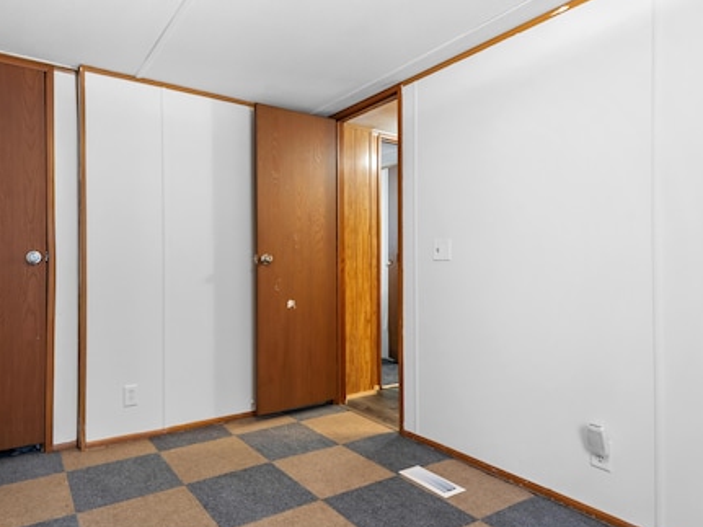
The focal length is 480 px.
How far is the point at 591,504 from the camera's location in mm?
2186

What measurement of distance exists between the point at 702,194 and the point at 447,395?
1.53 m

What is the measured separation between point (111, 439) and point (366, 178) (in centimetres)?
277

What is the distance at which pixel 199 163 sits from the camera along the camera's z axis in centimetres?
313

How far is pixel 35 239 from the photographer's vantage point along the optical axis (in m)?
2.54

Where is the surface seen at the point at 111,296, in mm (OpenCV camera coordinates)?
(-1458, 198, 2747)

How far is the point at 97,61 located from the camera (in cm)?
260

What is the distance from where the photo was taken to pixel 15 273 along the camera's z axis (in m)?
2.48

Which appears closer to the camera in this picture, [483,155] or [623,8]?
[623,8]

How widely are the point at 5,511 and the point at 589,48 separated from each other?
128 inches

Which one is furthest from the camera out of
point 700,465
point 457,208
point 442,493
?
point 457,208

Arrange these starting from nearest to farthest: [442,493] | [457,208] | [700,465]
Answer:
[700,465] < [442,493] < [457,208]

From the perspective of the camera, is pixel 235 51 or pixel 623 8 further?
pixel 235 51

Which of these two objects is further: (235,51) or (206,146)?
(206,146)

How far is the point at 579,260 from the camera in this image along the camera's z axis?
2.25 m

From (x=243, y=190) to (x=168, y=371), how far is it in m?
1.35

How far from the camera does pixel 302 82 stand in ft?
10.1

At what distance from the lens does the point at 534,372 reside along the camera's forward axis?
2.40 metres

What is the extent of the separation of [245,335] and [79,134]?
66.2 inches

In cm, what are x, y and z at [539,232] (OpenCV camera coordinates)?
(87, -15, 240)

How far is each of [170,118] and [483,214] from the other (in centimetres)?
202

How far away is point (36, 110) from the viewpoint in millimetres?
2563

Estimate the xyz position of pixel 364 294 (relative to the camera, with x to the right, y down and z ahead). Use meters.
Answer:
(0.09, 0.27, 4.19)
